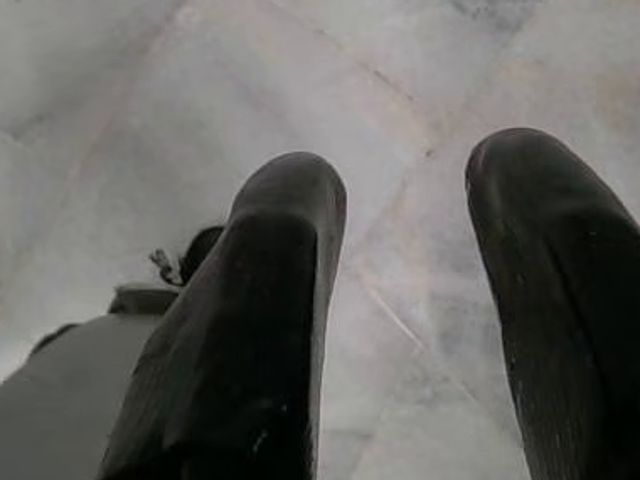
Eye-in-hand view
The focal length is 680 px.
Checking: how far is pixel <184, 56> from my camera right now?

0.623 m

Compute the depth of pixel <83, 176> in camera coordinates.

0.633 m

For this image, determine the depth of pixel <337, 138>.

0.637 m

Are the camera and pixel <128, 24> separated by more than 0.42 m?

yes

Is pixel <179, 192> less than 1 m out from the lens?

yes

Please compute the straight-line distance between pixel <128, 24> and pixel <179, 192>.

0.163 m

